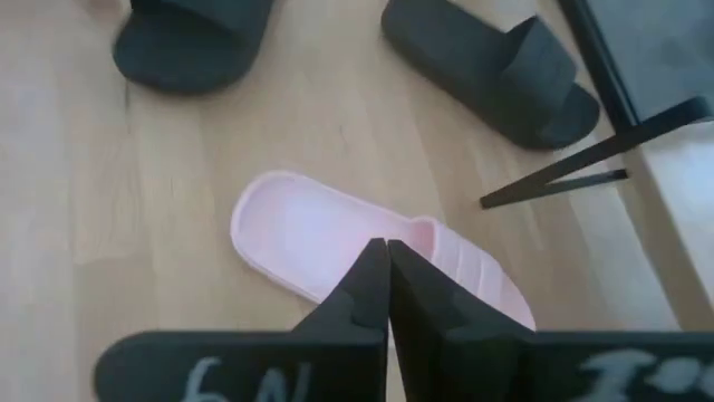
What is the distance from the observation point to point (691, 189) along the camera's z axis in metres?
0.196

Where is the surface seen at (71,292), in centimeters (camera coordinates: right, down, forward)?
(-18.6, 6.0, 23.6)

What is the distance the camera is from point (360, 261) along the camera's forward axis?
0.087 metres

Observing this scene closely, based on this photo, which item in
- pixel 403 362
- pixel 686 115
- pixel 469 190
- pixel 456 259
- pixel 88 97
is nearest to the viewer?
pixel 403 362

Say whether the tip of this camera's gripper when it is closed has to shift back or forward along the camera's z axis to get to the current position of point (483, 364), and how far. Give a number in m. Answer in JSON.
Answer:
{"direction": "back", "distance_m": 0.063}

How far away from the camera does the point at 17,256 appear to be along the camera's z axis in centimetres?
23.4

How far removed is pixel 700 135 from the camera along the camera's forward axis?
0.210 meters

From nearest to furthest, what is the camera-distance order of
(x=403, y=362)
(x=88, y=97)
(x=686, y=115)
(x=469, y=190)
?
(x=403, y=362) < (x=686, y=115) < (x=88, y=97) < (x=469, y=190)

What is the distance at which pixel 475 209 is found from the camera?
329 millimetres

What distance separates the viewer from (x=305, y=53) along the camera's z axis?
32.8 cm

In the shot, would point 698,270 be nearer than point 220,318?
Yes

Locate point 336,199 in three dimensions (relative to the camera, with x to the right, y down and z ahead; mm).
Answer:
(-14, -1, 276)

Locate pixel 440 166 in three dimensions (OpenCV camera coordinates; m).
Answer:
(0.078, -0.030, 0.331)

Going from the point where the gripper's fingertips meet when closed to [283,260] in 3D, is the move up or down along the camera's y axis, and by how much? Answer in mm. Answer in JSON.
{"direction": "down", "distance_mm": 23}

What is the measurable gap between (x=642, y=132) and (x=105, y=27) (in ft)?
1.256

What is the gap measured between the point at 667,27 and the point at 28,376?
0.716 meters

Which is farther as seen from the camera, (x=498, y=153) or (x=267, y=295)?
(x=498, y=153)

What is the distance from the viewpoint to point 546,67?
0.321m

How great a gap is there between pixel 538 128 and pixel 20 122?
421 mm

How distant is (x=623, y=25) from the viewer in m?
0.434

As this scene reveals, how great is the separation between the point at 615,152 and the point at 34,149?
0.381 m

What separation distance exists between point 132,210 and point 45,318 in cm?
8.4

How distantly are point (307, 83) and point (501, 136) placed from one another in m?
0.196

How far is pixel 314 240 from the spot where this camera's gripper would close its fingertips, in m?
0.157

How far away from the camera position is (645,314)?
34.5cm

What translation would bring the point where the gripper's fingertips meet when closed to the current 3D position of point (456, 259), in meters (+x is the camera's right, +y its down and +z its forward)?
(0.059, 0.022, 0.138)

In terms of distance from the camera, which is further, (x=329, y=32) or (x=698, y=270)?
(x=329, y=32)
